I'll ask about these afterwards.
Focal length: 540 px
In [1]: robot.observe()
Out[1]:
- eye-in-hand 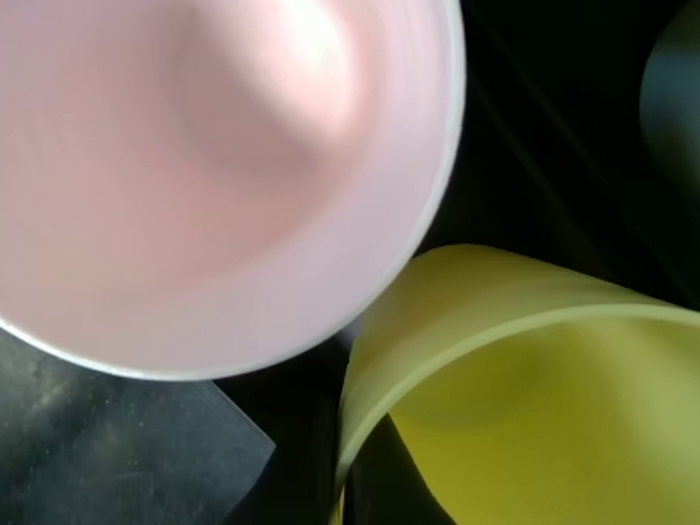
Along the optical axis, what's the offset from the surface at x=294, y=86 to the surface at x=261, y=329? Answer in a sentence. I'd say -5.8 cm.
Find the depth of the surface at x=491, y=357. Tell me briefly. Approximately 16.4 cm.
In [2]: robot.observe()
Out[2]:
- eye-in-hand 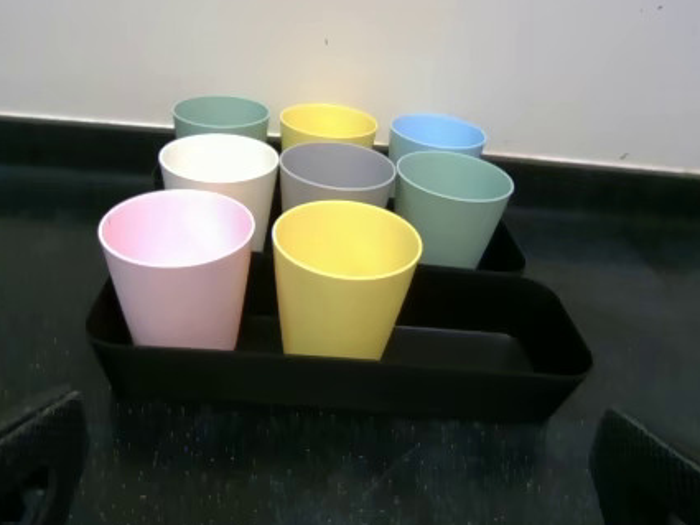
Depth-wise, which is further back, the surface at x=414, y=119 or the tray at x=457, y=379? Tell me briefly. The surface at x=414, y=119.
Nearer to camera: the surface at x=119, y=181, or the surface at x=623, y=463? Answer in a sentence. The surface at x=623, y=463 is the nearer one.
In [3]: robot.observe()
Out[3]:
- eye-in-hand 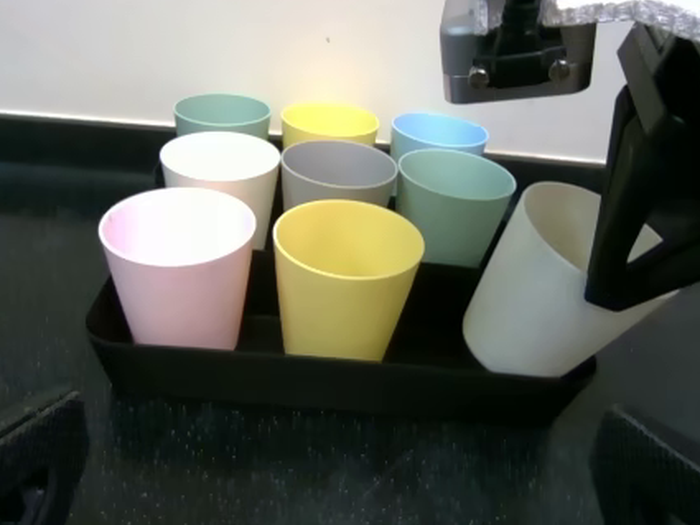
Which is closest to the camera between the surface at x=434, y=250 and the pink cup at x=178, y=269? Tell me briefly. the pink cup at x=178, y=269
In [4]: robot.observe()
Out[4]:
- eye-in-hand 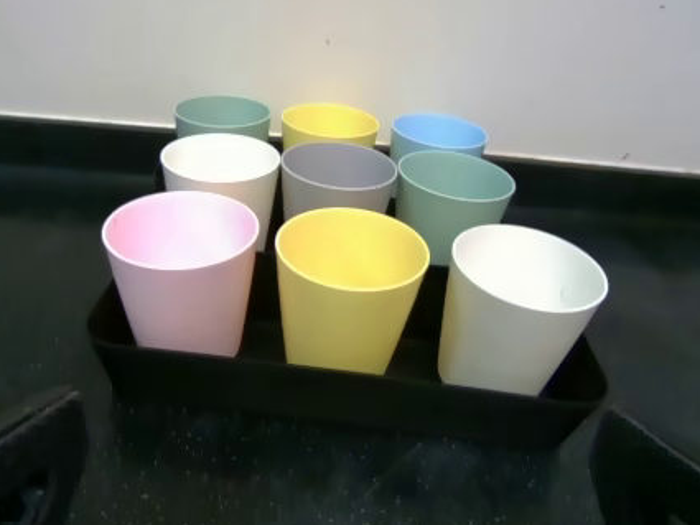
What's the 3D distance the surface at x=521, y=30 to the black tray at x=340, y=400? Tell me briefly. Straight line: 34.0 cm.
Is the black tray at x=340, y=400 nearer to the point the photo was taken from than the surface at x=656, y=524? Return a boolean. False
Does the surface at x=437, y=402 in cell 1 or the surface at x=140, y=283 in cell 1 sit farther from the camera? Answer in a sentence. The surface at x=437, y=402 in cell 1 is the farther one.
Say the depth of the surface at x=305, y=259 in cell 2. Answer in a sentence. It's roughly 29.3 cm from the lens.
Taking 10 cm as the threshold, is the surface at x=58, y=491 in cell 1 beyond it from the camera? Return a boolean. True
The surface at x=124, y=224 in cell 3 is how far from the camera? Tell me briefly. About 26.4 cm from the camera.
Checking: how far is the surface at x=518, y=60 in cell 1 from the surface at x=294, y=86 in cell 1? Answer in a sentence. I get 6.3 cm.
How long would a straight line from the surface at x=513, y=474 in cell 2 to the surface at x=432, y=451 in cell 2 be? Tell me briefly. Around 3.9 cm, point to point.
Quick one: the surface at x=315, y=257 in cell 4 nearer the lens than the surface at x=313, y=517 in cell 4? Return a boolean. False
